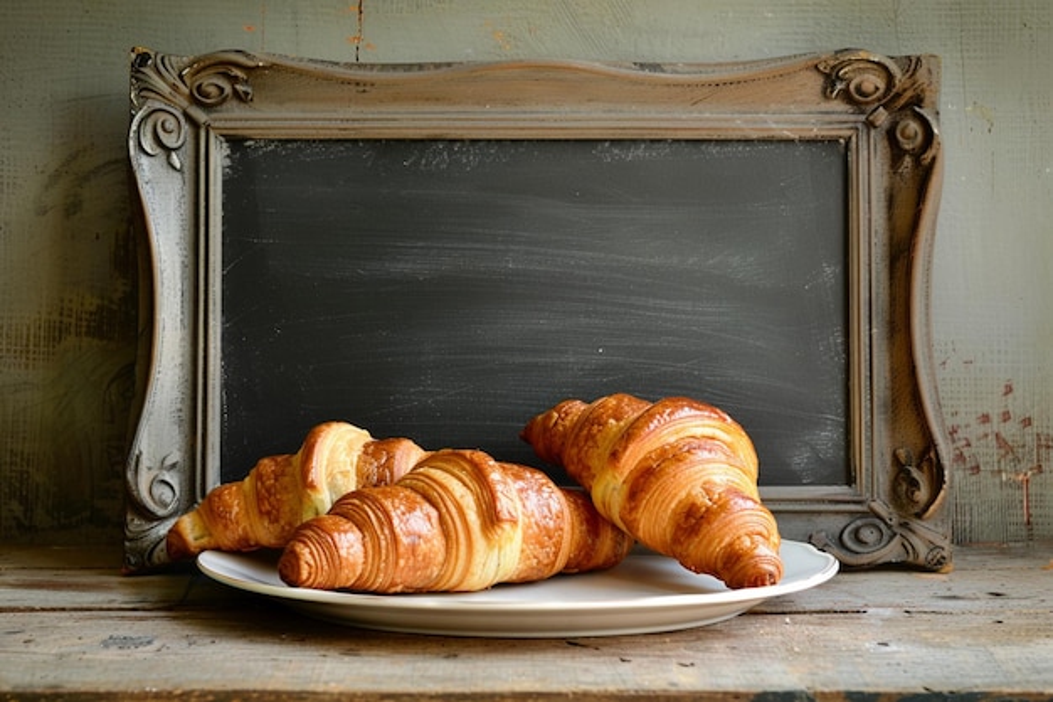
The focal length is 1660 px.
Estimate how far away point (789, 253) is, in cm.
84.8
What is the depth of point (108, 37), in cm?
90.0
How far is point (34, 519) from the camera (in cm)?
88.8
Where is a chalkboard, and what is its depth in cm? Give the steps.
Pixel: (542, 271)
Endpoints: (145, 244), (926, 285)
Apparent span = sqrt((926 - 145)^2 + (285 - 244)^2) = 782 px
Physical span: about 39.8 cm
Depth = focal length * physical span / apparent span = 1660 * 39.8 / 782 = 84.5 cm
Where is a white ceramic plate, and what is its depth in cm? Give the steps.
Pixel: (540, 601)
Endpoints: (212, 576), (833, 571)
Apparent span = sqrt((833 - 212)^2 + (576 - 571)^2) = 621 px
Physical span: about 25.3 cm
Depth = focal length * physical span / apparent span = 1660 * 25.3 / 621 = 67.6 cm
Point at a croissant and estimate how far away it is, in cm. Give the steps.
Pixel: (453, 531)
Endpoints: (285, 551), (621, 531)
Apparent span = sqrt((621 - 285)^2 + (551 - 531)^2) = 337 px
Physical span: about 14.0 cm
Depth = focal length * physical span / apparent span = 1660 * 14.0 / 337 = 69.0 cm
